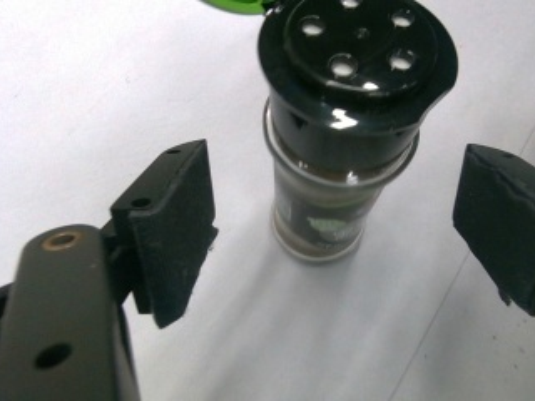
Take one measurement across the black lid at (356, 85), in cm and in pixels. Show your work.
Physical span ≈ 3.7 cm
Opposite edges: (271, 85), (452, 85)
Apparent span = 452 - 271 = 181 px
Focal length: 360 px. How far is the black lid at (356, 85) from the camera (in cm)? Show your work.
Distance = focal length × physical span / apparent span = 360 × 3.7 / 181 = 7.4 cm
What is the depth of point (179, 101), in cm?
19.2
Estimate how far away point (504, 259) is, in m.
0.088
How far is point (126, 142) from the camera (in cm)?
17.9
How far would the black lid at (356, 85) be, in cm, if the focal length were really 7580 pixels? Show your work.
Distance = focal length × physical span / apparent span = 7580 × 3.7 / 181 = 155.0 cm
